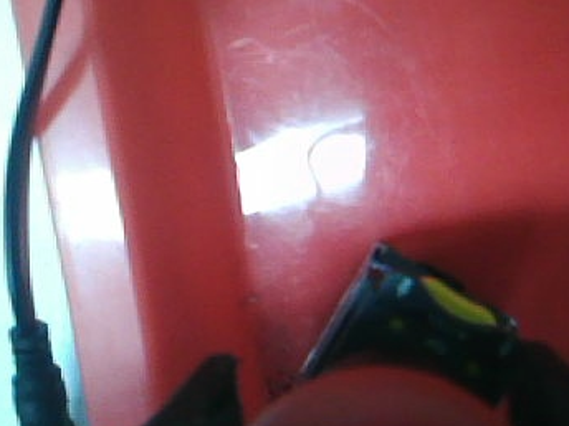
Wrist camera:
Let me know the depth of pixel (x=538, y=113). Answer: 6.2 in
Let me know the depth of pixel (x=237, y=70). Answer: 6.4 in
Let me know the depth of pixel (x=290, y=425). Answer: 3.5 in
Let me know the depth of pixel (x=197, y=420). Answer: 3.8 in
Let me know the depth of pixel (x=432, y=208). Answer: 6.4 in
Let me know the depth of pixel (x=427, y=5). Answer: 6.2 in
